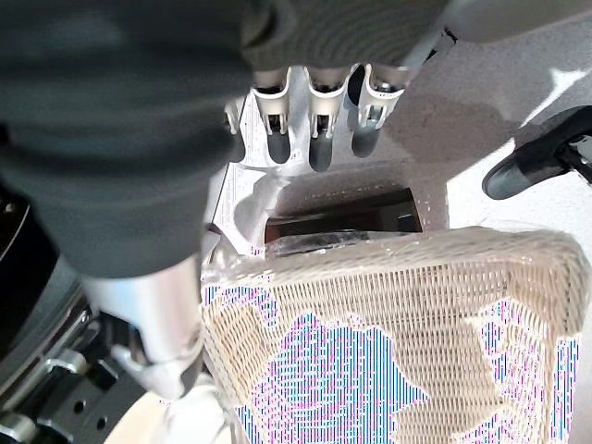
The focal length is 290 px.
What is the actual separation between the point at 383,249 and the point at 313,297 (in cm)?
12.9

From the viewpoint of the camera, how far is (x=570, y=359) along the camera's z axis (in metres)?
0.251

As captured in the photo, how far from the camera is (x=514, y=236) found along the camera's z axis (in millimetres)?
225

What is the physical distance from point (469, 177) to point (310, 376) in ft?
1.552

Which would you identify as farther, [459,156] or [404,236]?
[459,156]

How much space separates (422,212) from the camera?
0.601 m

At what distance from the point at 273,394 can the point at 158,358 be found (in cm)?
33.5

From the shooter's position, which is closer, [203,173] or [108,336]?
[203,173]

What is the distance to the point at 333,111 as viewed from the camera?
0.511 feet

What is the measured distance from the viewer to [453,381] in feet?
1.143

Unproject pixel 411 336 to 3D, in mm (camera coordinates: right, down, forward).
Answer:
(153, 119, 348)

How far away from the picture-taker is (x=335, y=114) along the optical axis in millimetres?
159

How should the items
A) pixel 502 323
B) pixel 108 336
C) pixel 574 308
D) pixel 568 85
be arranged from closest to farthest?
pixel 108 336 < pixel 574 308 < pixel 502 323 < pixel 568 85

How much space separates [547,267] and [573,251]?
2.8 centimetres

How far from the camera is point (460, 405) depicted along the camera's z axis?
0.348m

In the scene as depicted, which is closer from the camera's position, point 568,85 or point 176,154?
point 176,154

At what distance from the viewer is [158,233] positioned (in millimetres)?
69

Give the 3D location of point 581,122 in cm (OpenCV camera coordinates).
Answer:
(49.3, -18.6, 47.6)

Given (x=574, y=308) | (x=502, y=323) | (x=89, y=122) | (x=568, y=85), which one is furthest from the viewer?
(x=568, y=85)

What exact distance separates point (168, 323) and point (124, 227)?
0.113 ft

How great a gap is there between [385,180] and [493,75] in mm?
239

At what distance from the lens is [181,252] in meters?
0.075

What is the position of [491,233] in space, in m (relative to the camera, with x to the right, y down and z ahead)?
(0.164, -0.002, 0.230)
